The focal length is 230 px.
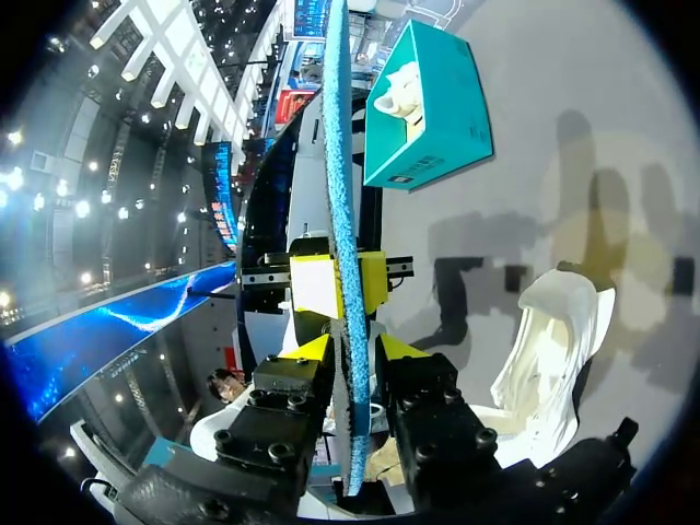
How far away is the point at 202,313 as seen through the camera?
4.66 metres

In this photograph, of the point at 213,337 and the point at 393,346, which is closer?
the point at 393,346

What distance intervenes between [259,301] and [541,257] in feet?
9.34

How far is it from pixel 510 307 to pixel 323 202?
2.42 metres

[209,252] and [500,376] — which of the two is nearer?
[500,376]

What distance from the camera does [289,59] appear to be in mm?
4854

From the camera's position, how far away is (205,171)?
4.66 meters

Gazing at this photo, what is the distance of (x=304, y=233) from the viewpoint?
2.52 m

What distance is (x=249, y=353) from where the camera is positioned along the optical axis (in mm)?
2541

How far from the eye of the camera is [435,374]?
7.4 cm

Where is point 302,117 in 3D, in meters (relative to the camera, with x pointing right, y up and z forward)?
(-0.646, 1.644, 2.451)

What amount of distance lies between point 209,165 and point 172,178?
3.434 ft

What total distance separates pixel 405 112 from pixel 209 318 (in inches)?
233.87

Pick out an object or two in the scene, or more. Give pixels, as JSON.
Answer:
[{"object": "insole", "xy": [341, 164]}]

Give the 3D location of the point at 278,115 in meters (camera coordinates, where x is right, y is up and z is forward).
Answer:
(-1.970, 3.501, 4.980)

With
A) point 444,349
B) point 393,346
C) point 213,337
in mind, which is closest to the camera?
point 393,346

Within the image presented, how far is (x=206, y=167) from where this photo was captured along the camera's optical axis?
4661 millimetres

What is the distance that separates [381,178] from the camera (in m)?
0.56
